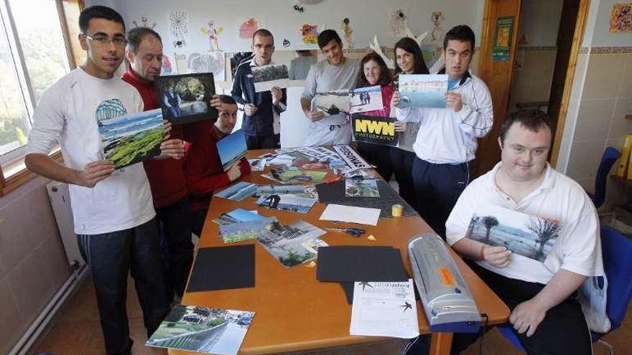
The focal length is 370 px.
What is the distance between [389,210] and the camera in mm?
1778

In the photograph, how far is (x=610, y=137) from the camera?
3092mm

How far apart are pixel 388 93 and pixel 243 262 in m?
1.69

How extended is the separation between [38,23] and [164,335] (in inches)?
110

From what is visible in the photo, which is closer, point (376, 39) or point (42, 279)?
point (42, 279)

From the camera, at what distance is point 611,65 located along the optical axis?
2.90 meters

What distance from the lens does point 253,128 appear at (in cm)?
311

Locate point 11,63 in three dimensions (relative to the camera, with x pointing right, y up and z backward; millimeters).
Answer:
(-1887, 708, -2307)

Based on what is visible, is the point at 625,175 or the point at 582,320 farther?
the point at 625,175

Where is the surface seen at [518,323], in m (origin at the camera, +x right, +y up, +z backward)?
(0.71, -0.52, -1.31)

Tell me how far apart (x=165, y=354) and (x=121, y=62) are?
1.51 meters

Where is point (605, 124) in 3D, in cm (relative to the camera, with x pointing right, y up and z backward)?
(236, 43, -304)

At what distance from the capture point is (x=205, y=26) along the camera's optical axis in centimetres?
372

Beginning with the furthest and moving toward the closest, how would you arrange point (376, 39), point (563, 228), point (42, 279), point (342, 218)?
point (376, 39), point (42, 279), point (342, 218), point (563, 228)

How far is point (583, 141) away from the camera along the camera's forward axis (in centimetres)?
306

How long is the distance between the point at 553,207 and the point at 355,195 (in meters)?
0.90

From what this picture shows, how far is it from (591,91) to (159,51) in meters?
3.14

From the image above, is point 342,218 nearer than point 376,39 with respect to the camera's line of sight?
Yes

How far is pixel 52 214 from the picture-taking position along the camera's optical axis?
2.32m

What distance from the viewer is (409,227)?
5.29 feet

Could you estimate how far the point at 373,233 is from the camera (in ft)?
5.14

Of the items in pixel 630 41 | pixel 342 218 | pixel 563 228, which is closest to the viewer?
pixel 563 228

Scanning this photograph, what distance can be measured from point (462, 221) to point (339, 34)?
2.92 m
